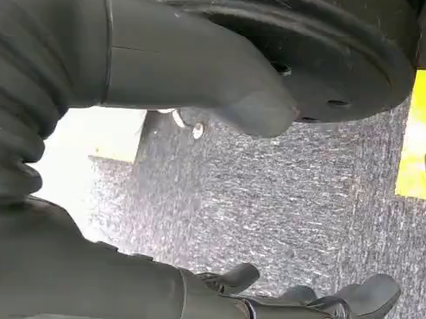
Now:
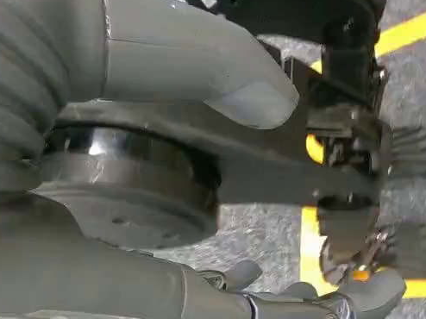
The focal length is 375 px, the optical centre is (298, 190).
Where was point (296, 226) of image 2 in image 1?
[404, 110]
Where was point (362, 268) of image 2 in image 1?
out of view
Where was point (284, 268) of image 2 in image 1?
[380, 156]
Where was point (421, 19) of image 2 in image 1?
out of view
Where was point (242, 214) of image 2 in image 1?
hidden
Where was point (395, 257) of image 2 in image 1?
out of view
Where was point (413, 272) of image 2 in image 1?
out of view
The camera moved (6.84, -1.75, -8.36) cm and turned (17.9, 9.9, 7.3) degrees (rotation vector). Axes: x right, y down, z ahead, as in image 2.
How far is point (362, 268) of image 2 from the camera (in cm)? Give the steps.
Match in image 1: out of view, so can't triangulate
Depth by eye ≈ 65.4 cm
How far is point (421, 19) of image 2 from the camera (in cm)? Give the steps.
Match in image 1: out of view, so can't triangulate
Depth by eye ≈ 82.1 cm
